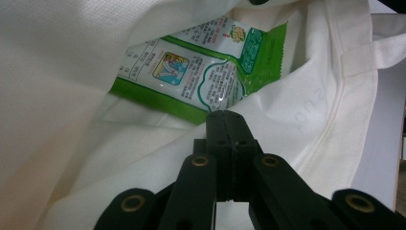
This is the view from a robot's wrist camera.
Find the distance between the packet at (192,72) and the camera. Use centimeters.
15.3 centimeters
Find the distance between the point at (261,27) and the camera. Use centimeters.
20.6 centimeters
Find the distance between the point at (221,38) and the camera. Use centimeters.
16.8 centimeters
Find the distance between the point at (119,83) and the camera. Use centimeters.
14.8 centimeters
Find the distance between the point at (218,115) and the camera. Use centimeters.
9.8 centimeters
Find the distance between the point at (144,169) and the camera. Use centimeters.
9.6 centimeters
